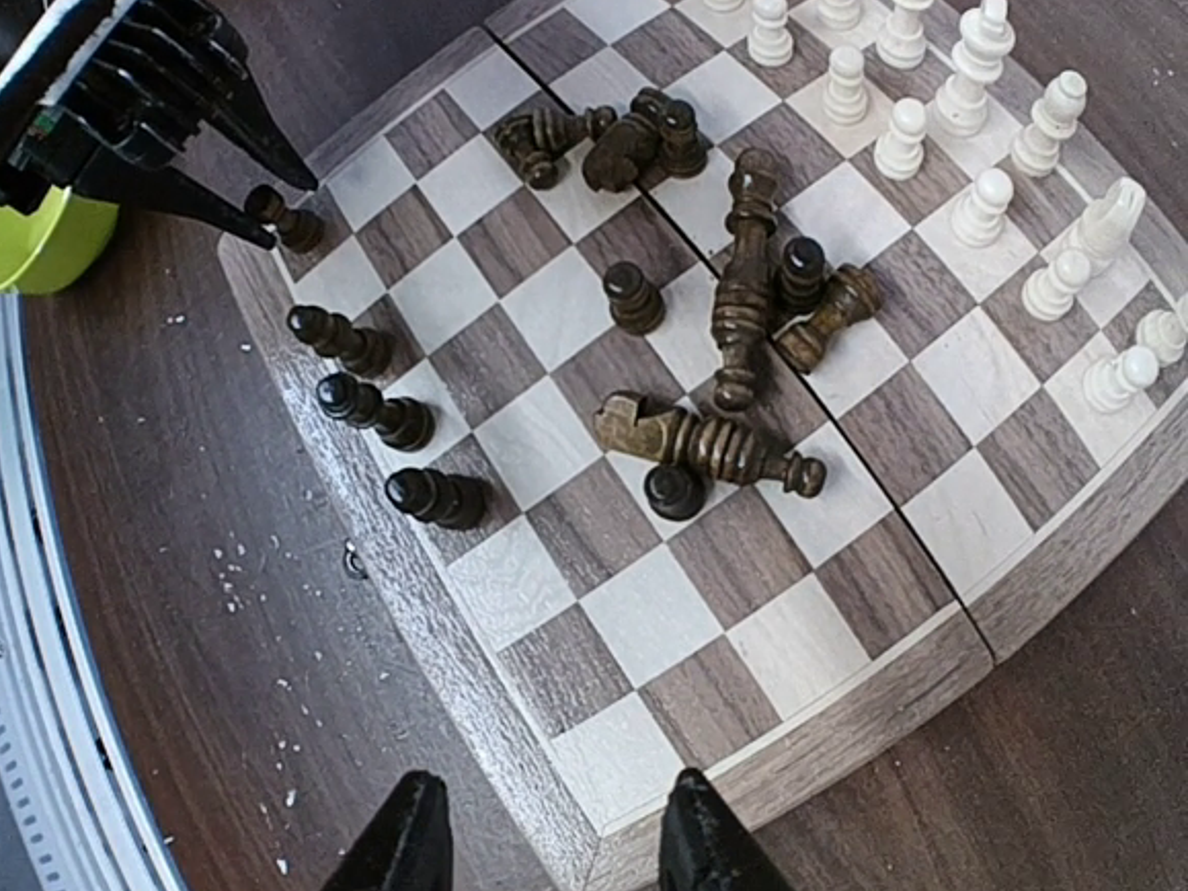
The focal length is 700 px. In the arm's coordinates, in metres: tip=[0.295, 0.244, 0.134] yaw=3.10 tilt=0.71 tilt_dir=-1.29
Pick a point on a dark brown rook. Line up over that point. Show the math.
Dark brown rook: at (852, 298)
Going straight down, the gripper lands at: (646, 705)
Error right in the picture ≈ 0.065 m
Error up in the picture ≈ 0.106 m
Picture right, in the arm's axes = (cos(yaw), sin(yaw)) = (cos(3.10), sin(3.10)) = (-0.999, 0.042)
Picture up, in the arm's axes = (-sin(yaw), cos(yaw)) = (-0.042, -0.999)
Move = error right × picture right + error up × picture up = 0.065 × (-0.999, 0.042) + 0.106 × (-0.042, -0.999) = (-0.069, -0.103) m
Goal = tip + move = (0.295, 0.244) + (-0.069, -0.103) = (0.226, 0.141) m
Distance to move = √((-0.069)² + (-0.103)²) = 0.124 m
Lined up before moving (within 0.02 m)? 0.124 ≥ 0.02, so no
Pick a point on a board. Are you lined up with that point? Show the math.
Board: at (606, 647)
Going straight down, the gripper lands at: (646, 705)
Error right in the picture ≈ -0.012 m
Error up in the picture ≈ 0.017 m
Picture right, in the arm's axes = (cos(yaw), sin(yaw)) = (cos(3.10), sin(3.10)) = (-0.999, 0.042)
Picture up, in the arm's axes = (-sin(yaw), cos(yaw)) = (-0.042, -0.999)
Move = error right × picture right + error up × picture up = -0.012 × (-0.999, 0.042) + 0.017 × (-0.042, -0.999) = (0.011, -0.017) m
Goal = tip + move = (0.295, 0.244) + (0.011, -0.017) = (0.306, 0.227) m
Distance to move = √(0.011² + (-0.017)²) = 0.02025 m
Lined up (within 0.02 m)? 0.02025 ≥ 0.02, so no
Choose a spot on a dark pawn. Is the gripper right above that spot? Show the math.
Dark pawn: at (429, 495)
Going straight down, the gripper lands at: (646, 705)
Error right in the picture ≈ -0.049 m
Error up in the picture ≈ 0.058 m
Picture right, in the arm's axes = (cos(yaw), sin(yaw)) = (cos(3.10), sin(3.10)) = (-0.999, 0.042)
Picture up, in the arm's axes = (-sin(yaw), cos(yaw)) = (-0.042, -0.999)
Move = error right × picture right + error up × picture up = -0.049 × (-0.999, 0.042) + 0.058 × (-0.042, -0.999) = (0.047, -0.060) m
Goal = tip + move = (0.295, 0.244) + (0.047, -0.060) = (0.342, 0.184) m
Distance to move = √(0.047² + (-0.060)²) = 0.076 m
Lined up (within 0.02 m)? 0.076 ≥ 0.02, so no
